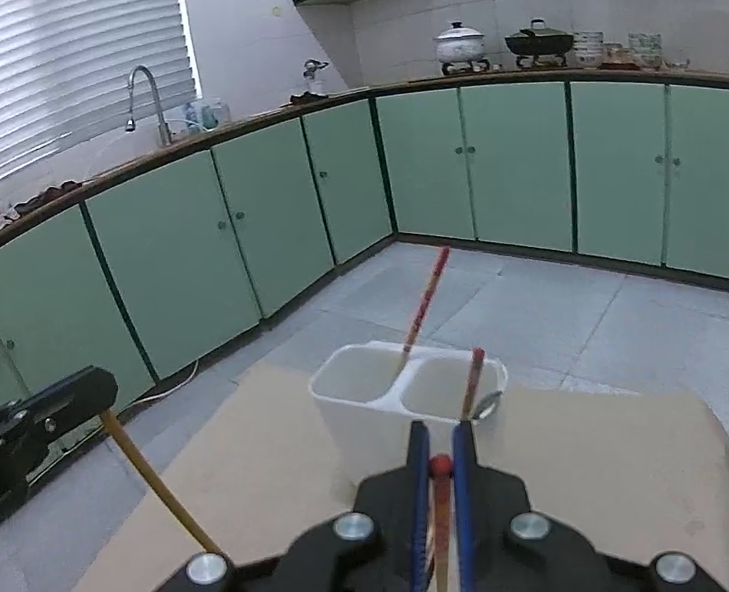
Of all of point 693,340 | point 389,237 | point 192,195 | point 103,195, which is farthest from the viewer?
point 389,237

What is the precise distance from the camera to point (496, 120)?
171.9 cm

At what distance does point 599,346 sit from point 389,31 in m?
2.12

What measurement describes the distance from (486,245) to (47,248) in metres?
1.75

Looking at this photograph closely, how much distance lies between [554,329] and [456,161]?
88.5cm

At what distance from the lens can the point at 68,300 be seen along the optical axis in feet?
4.24

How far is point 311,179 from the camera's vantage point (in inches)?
75.22

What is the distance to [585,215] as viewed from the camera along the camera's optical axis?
64.89 inches

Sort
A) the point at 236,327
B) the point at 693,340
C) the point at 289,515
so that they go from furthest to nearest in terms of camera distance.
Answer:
the point at 236,327 > the point at 693,340 > the point at 289,515

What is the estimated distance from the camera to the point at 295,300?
2029mm

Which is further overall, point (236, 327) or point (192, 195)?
point (236, 327)

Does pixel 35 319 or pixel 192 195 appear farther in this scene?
pixel 192 195

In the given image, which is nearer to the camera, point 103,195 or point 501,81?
point 103,195

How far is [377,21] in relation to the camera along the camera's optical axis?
2436 mm

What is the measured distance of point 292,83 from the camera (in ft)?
7.76

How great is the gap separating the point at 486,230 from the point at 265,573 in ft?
6.70

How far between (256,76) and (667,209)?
6.557 feet

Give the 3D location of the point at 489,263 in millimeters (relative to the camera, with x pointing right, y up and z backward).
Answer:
(528, 142, -1957)

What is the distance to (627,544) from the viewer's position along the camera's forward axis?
0.948 feet

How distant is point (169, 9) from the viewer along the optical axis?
1.77 meters

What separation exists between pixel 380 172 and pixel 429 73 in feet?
2.33

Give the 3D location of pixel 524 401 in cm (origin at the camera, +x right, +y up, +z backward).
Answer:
(16.8, -11.2, -47.0)

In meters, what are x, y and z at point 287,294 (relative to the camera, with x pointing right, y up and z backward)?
(-0.316, 0.009, -1.908)
